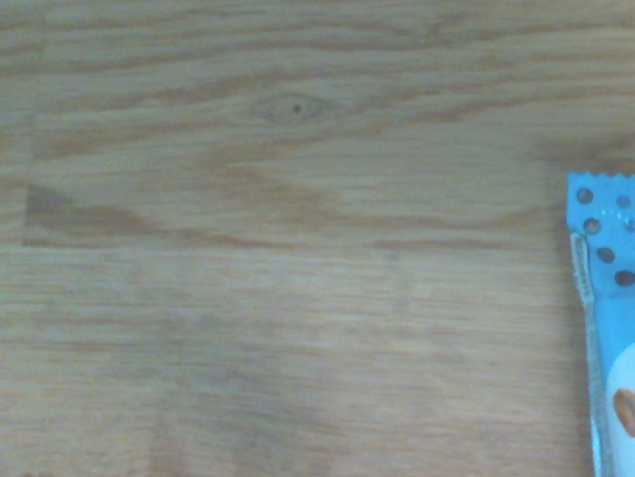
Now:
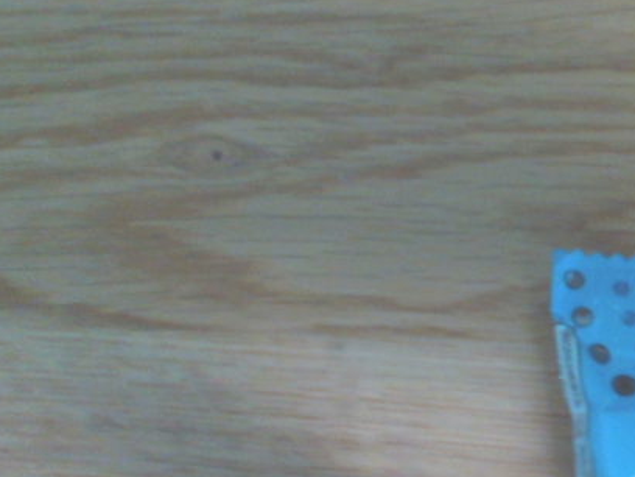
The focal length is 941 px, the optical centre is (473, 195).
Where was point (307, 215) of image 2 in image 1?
[368, 153]
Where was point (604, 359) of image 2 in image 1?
[609, 258]
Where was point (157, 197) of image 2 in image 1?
[249, 141]
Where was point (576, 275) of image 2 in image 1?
[586, 192]
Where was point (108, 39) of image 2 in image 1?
[207, 17]
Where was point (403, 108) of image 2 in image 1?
[445, 64]
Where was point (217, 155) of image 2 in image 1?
[297, 108]
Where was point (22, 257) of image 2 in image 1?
[145, 192]
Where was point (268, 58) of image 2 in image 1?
[334, 28]
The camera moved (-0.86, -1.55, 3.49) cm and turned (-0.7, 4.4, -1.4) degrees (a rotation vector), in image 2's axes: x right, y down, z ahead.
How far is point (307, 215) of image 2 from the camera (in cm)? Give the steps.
Match in image 1: (368, 153)
Lens distortion: small
Corrected for the turn = (368, 153) rotated by (0.7, -4.4, 1.4) degrees = (295, 137)
Parallax in y = 137 − 215 = -78 px
Pixels from centre = 137 − 195 = -58 px
Depth = (focal length × move down − pixels from centre × move ahead) / parallax = (941 × (-1.55) − (-58) × 3.49) / (-78) = (-1458.55 − (-202.42)) / (-78) = -1256.13 / (-78) = 16.1 cm
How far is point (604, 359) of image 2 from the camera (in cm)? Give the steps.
Match in image 1: (609, 258)
Lens distortion: small
Corrected for the turn = (609, 258) rotated by (0.7, -4.4, 1.4) degrees = (534, 248)
Parallax in y = 248 − 359 = -111 px
Pixels from centre = 248 − 195 = 53 px
Depth = (focal length × move down − pixels from centre × move ahead) / parallax = (941 × (-1.55) − 53 × 3.49) / (-111) = (-1458.55 − 184.97) / (-111) = -1643.52 / (-111) = 14.8 cm
